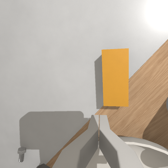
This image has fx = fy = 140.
(1) Along the line the hand is pointing, how far ahead of the fingertips does the block lie in millimeters? Format: JSON
Solution: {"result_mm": 25}
(2) Left or right: where is the bolt relative to the jaws? Format: JSON
Solution: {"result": "left"}
(3) Please report the left/right offset of the block from the gripper. (Unit: millimeters) Format: JSON Use signs: + is right.
Solution: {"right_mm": 19}
(4) From the gripper's perspective, how far above or below its aim is the block in millimeters? Format: JSON Count down as positive.
Solution: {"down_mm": -46}
